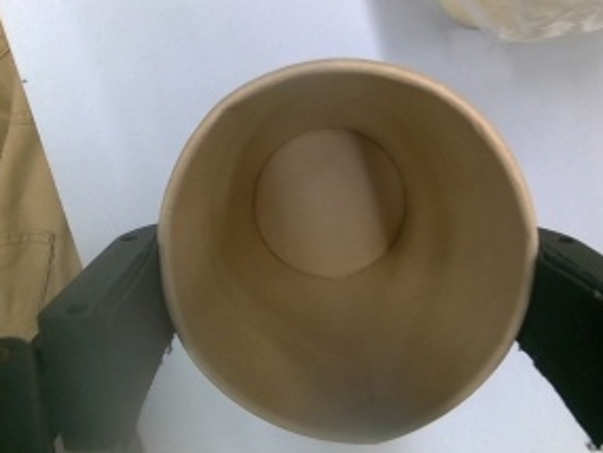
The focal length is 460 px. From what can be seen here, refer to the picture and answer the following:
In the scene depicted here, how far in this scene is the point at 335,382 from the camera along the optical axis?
94mm

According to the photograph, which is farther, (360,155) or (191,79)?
(191,79)

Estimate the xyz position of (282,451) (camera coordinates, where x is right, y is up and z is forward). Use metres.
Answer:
(-0.013, -0.155, 0.316)

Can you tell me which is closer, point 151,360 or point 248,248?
point 151,360

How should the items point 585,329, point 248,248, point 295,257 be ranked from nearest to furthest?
point 585,329, point 248,248, point 295,257

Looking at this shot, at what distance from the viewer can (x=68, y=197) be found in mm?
284

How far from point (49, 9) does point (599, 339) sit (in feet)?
1.01

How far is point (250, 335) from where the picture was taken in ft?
0.32

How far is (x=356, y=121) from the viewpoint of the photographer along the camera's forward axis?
131mm

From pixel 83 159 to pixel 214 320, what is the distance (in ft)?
0.76

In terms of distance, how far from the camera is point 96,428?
6.5 centimetres

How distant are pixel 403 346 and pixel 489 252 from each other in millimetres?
27

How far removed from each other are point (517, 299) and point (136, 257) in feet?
0.21

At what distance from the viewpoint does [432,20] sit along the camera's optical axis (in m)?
0.26

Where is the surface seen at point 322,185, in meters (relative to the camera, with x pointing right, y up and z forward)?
(0.007, 0.014, 0.159)

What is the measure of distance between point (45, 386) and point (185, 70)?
24.0 centimetres

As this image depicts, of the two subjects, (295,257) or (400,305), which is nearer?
(400,305)

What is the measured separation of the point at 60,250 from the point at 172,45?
0.679 ft

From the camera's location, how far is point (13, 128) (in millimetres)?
359

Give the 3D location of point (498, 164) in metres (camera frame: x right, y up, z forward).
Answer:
(0.031, 0.010, 0.072)

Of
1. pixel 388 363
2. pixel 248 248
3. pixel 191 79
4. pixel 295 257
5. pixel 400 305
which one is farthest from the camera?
pixel 191 79

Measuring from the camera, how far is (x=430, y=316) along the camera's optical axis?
100mm

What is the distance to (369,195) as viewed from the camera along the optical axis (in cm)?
16.0
